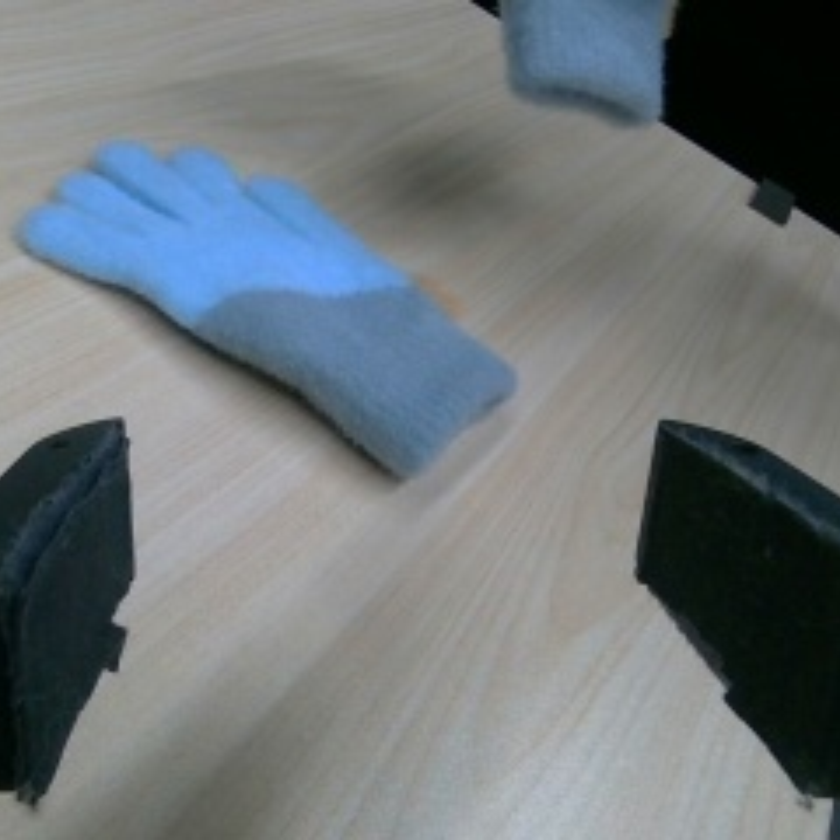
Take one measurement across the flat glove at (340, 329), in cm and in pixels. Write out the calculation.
True span ≈ 13.1 cm
Edges: (83, 172), (480, 414)
Span in pixels = √((480 − 83)² + (414 − 172)²) = 465 px
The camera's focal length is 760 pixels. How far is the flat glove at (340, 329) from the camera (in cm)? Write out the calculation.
Depth = focal length × true span ÷ span in pixels = 760 × 13.1 ÷ 465 = 21.4 cm
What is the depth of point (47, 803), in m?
0.119
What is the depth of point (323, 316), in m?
0.193
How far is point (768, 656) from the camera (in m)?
0.078
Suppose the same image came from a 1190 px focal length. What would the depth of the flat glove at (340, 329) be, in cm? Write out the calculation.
Depth = focal length × true span ÷ span in pixels = 1190 × 13.1 ÷ 465 = 33.5 cm
